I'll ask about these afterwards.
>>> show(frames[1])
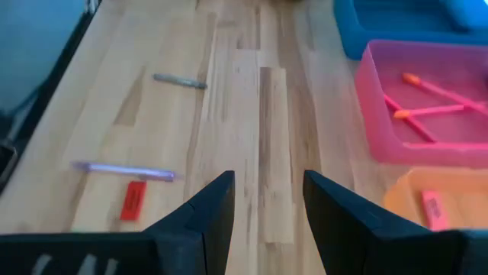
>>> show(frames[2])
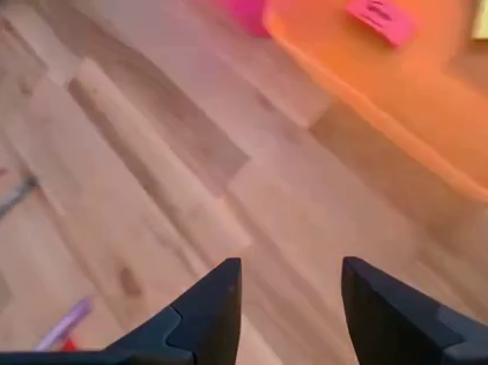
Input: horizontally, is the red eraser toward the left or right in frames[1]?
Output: left
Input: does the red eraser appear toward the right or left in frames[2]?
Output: right
